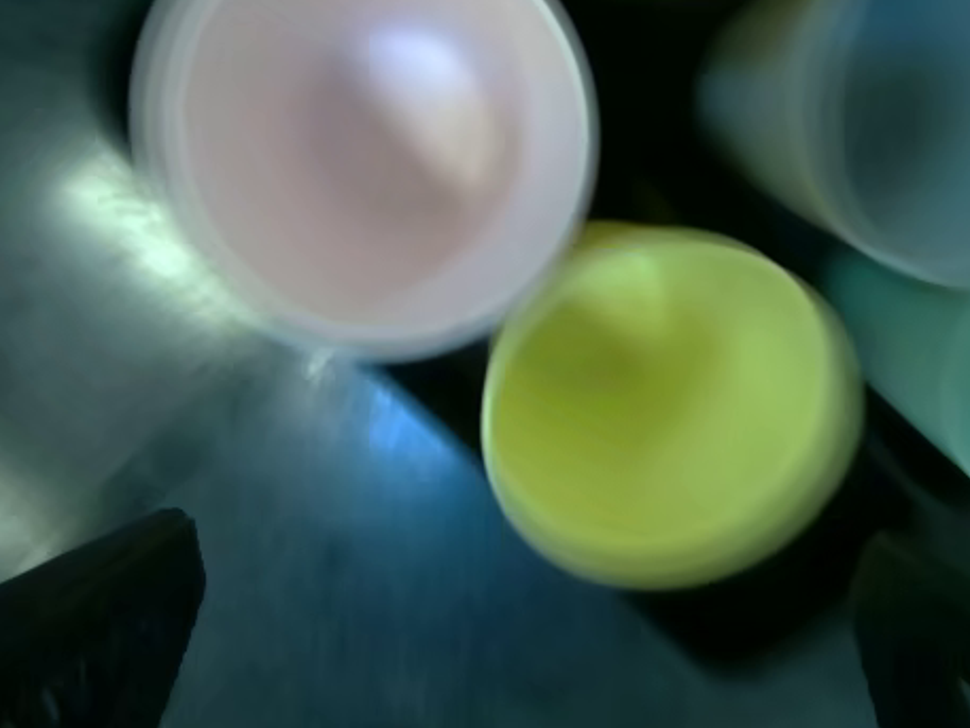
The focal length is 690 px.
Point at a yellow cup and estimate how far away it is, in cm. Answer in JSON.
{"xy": [671, 400], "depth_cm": 17.4}
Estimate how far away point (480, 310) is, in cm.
15.1
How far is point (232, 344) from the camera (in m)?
0.23
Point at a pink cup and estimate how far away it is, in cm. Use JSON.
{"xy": [374, 251], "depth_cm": 15.0}
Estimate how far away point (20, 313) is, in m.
0.22
